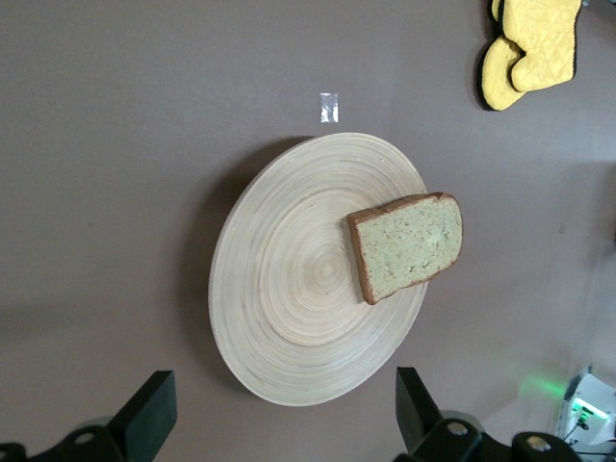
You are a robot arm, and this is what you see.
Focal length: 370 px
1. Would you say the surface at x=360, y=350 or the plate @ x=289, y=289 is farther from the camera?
surface at x=360, y=350
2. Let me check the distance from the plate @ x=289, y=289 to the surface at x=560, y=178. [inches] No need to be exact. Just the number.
26
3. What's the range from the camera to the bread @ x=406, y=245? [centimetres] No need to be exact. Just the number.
44
